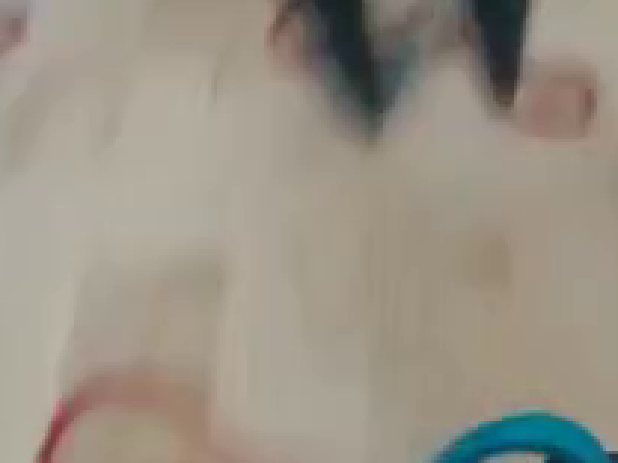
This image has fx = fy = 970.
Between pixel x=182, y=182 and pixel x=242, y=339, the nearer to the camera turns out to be pixel x=242, y=339.
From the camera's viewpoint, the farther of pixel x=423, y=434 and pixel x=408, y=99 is pixel x=408, y=99.
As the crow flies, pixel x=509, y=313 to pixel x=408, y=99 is eleven centimetres.
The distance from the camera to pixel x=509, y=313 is twenty-nine centimetres.
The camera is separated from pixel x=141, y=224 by thirty-five centimetres.
